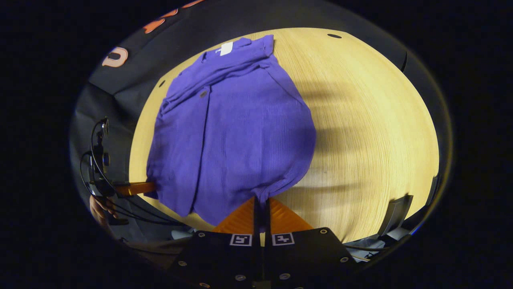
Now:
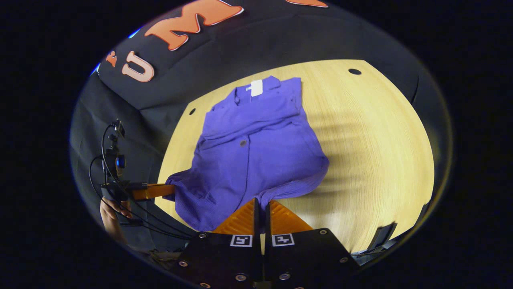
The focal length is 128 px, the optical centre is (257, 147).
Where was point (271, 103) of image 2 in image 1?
[239, 55]
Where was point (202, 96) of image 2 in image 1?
[173, 68]
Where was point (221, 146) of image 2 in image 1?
[181, 104]
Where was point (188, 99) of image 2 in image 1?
[160, 74]
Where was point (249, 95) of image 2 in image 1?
[218, 55]
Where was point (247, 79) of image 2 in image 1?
[218, 45]
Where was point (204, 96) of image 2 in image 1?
[175, 67]
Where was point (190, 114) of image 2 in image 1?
[159, 86]
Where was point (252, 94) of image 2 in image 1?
[221, 54]
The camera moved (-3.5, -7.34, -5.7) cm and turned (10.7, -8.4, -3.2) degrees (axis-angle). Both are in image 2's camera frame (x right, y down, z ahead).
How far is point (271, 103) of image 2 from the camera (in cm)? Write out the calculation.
In image 1: (239, 55)
Lens distortion: too large to triangulate
Depth ≈ 34.5 cm
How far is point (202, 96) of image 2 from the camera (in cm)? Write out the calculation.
In image 1: (173, 68)
Lens distortion: too large to triangulate
Depth ≈ 69.8 cm
